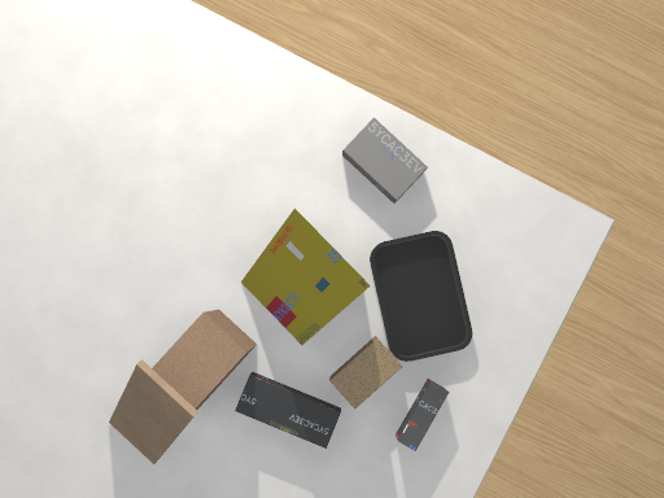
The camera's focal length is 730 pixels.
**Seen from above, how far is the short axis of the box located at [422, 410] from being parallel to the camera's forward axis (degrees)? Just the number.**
60

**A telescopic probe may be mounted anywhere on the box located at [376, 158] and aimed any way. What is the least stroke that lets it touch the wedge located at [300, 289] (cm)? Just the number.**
9.0

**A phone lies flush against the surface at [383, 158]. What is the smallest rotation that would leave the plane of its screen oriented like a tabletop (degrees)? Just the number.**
0

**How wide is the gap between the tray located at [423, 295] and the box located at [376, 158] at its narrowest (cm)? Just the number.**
4.1

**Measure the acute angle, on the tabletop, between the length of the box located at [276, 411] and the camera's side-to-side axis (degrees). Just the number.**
22

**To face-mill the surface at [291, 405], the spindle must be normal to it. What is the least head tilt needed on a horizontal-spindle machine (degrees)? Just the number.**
90

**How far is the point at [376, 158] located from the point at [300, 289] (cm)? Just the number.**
17.4

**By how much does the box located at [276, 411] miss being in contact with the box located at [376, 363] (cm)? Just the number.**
1.4

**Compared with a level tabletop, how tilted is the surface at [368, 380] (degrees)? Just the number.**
0

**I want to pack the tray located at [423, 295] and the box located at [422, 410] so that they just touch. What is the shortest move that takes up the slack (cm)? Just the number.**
2.5

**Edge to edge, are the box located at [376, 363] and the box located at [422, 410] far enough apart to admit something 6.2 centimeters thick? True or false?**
false

